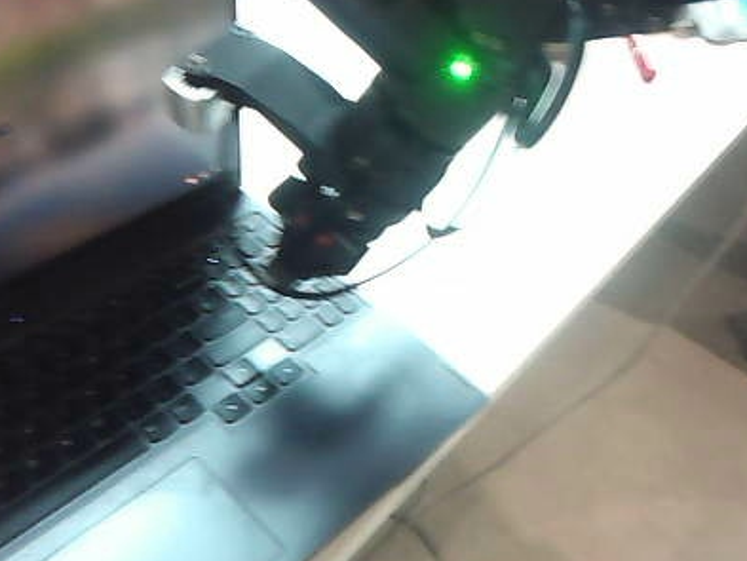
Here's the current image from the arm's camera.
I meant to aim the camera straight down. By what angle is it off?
43 deg
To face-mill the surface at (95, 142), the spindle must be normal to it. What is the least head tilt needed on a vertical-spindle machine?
88 deg
